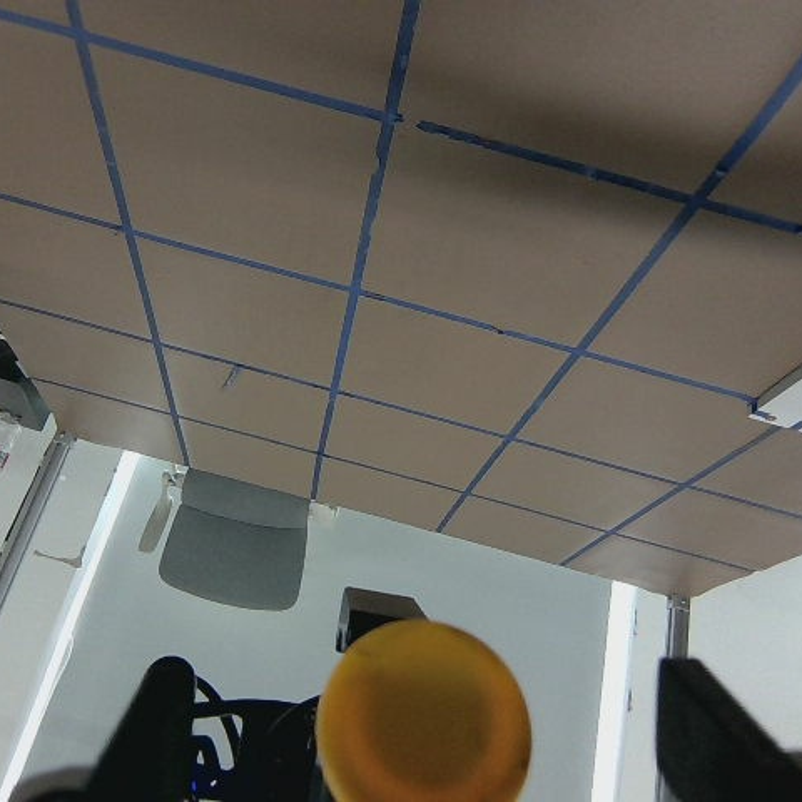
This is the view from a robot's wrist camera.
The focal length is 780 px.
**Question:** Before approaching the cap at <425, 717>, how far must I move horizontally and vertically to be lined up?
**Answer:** 0.2 centimeters to the right; 1.1 centimeters down

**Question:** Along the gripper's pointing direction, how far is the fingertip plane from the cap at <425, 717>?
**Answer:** 0.6 centimeters

